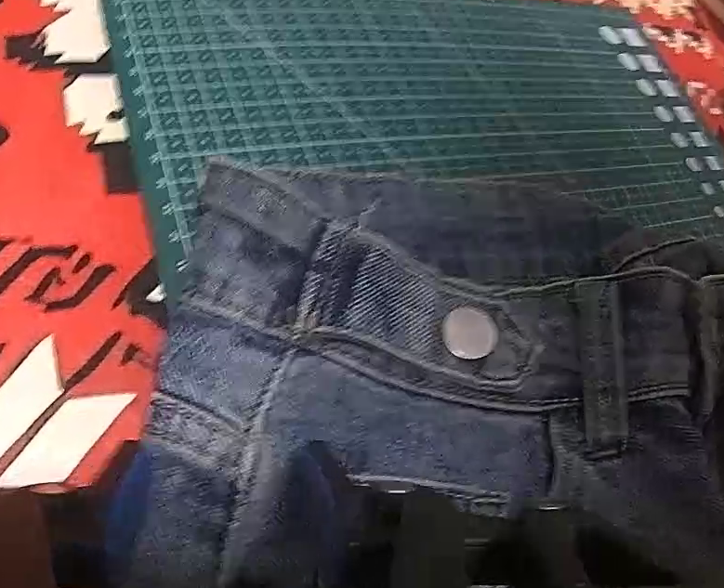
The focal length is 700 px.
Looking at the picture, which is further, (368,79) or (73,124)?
(368,79)

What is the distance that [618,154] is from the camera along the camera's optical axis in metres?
0.301

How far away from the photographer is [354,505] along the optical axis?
0.342ft

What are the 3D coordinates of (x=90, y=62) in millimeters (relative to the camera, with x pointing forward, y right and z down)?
(228, -96, -85)

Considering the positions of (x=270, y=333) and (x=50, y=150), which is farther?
(x=50, y=150)

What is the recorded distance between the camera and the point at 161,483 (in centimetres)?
15.2

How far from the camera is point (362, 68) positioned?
0.271 m

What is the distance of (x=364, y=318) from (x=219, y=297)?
41mm

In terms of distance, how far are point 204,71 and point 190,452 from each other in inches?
5.78

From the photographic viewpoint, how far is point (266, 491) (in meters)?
0.163

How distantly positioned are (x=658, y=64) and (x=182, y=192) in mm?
287

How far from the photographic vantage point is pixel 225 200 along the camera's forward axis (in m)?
0.191

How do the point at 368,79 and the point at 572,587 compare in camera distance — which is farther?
the point at 368,79

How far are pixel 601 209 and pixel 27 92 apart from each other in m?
0.218

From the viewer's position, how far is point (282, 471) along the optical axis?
167 millimetres

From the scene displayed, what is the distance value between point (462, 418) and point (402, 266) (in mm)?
48

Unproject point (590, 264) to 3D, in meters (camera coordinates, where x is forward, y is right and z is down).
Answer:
(0.236, 0.082, -0.010)

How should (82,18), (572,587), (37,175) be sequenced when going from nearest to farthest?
(572,587), (37,175), (82,18)

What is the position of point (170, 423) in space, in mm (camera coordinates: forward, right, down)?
(161, -46, 31)

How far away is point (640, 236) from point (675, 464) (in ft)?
0.296

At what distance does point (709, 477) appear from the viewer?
8.16 inches

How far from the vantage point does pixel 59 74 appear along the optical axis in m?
0.221

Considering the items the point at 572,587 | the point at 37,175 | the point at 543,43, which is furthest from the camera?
the point at 543,43
